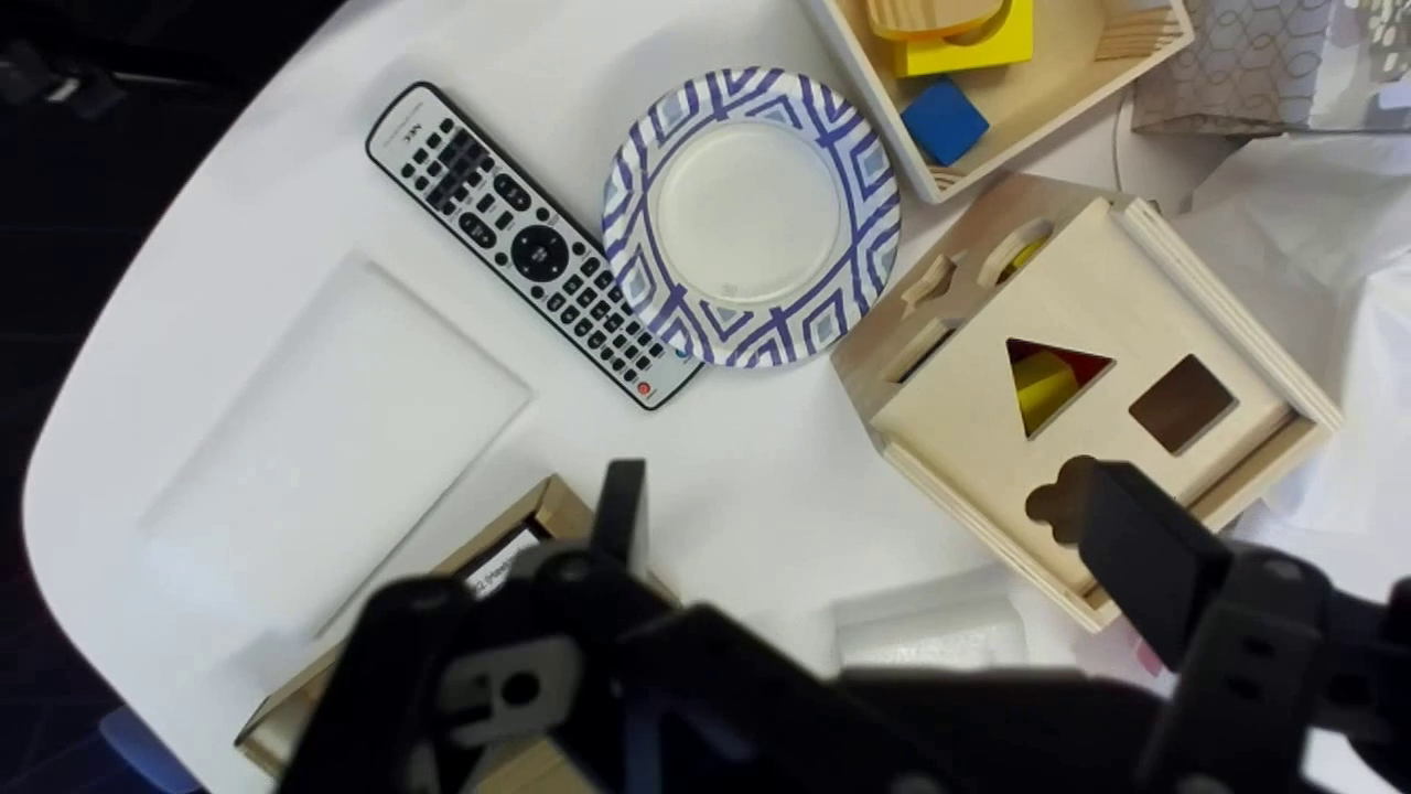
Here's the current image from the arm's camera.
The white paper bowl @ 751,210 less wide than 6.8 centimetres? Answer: No
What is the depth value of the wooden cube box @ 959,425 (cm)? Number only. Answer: 33.4
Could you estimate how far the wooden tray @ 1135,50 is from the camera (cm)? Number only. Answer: 37.4
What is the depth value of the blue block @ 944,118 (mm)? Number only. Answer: 401
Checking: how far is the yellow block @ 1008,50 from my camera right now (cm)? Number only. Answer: 38.6
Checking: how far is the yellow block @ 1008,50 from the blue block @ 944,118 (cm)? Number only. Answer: 4.1
